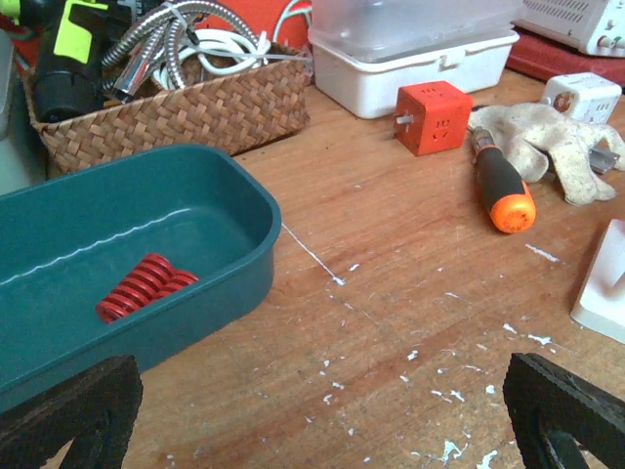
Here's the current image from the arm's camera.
1. How far should the hand move laterally to line up with the wicker basket at (235,112)? I need it in inches. Roughly is fine. Positive means right.
-4
2. I need the approach-axis distance from the fingertips to the wicker basket at (235,112). I need it in inches. Roughly is fine.
13
3. Operator check: the orange cube at (433,112) left or right of TCP?
right
4. Let me know the depth of the orange cube at (433,112). I need it in inches. Roughly is fine.
15
